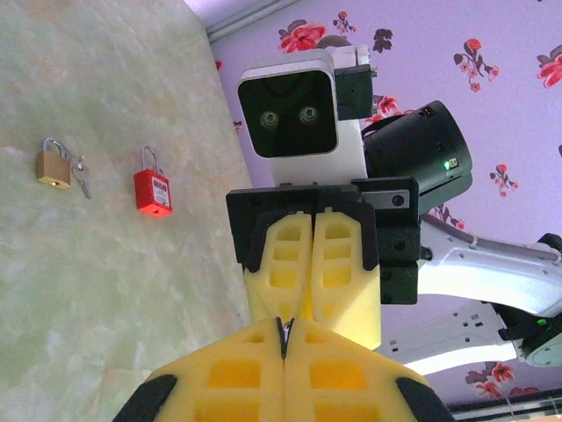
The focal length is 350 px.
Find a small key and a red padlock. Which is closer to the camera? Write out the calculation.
Small key: pixel (81, 171), depth ≈ 31.6 cm
Red padlock: pixel (151, 184), depth ≈ 38.3 cm
Comparison: 31.6 < 38.3
Answer: small key
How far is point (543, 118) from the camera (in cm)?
72.3
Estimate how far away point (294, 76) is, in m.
0.140
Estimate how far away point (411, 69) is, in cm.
78.4
